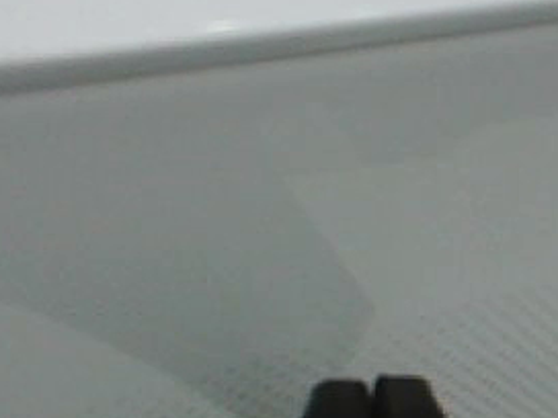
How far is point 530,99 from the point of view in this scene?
11.0cm

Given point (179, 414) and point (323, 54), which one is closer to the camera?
point (323, 54)

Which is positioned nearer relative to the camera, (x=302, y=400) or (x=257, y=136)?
(x=257, y=136)

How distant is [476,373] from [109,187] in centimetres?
6.1

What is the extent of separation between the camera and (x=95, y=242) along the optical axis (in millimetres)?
102

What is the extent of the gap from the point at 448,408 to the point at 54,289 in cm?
5.9

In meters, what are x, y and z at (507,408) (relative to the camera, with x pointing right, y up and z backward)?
(0.033, -0.028, -0.142)

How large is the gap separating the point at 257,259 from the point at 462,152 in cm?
2.6

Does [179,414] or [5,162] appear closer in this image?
[5,162]

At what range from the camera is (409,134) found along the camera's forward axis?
0.352ft

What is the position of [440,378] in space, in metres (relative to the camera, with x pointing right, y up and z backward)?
(0.021, -0.022, -0.133)

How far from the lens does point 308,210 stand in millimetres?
109

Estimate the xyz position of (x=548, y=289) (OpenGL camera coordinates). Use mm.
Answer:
(35, -11, -130)

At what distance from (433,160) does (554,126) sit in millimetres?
15

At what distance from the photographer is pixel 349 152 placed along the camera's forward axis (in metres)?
0.106

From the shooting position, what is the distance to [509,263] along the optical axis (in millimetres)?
125

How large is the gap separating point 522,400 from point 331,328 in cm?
3.9

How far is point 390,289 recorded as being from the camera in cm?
12.0

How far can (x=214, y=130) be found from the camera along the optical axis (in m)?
0.099

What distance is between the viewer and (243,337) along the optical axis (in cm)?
11.6

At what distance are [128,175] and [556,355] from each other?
0.071 metres
